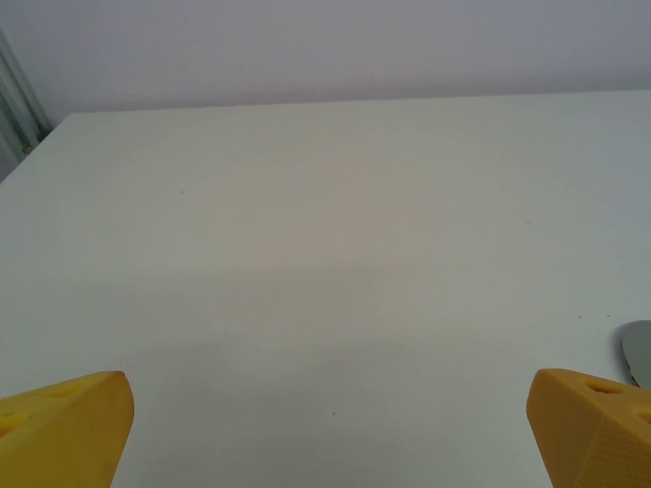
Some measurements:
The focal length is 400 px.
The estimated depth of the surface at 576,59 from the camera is 401 mm.
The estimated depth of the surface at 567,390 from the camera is 73 mm.
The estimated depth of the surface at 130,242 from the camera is 257 mm.
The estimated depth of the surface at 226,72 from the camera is 404 mm.
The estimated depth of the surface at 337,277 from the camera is 235 mm.
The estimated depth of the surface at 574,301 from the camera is 226 mm.
